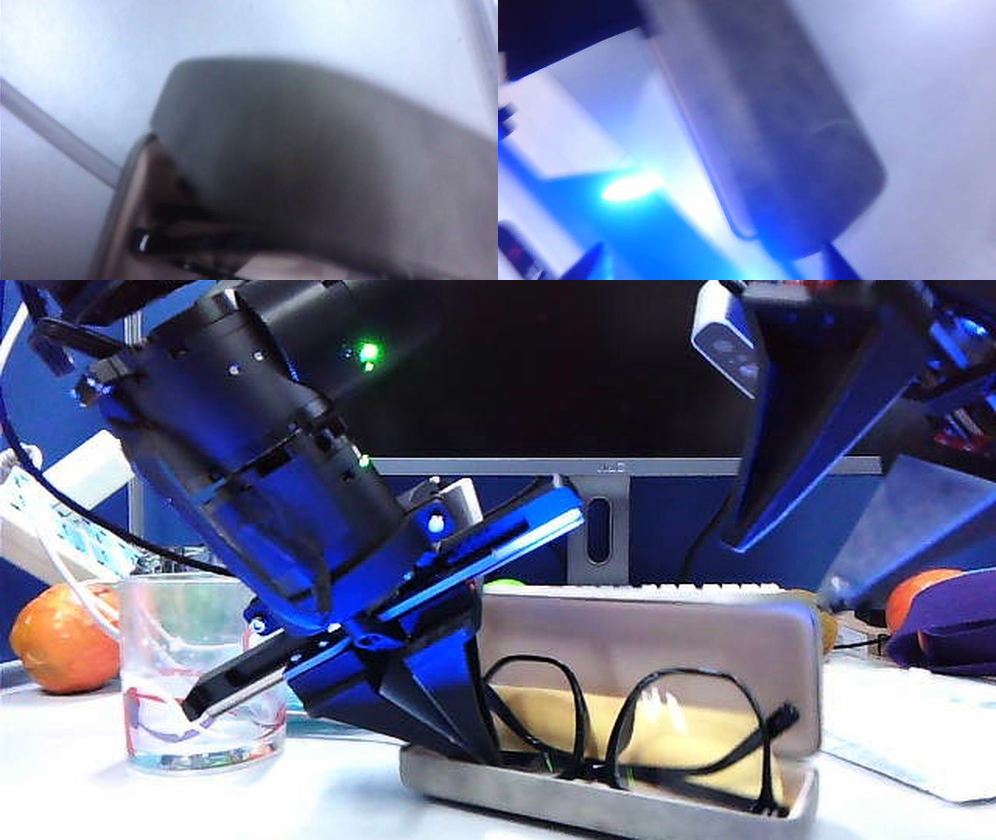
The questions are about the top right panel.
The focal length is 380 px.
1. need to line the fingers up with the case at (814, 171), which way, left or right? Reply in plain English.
To center on the case at (814, 171), the arm must translate right.
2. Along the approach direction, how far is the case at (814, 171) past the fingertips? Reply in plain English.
Moving straight along its axis, the tool tip reaches the level of the case at (814, 171) after 6.1 cm.
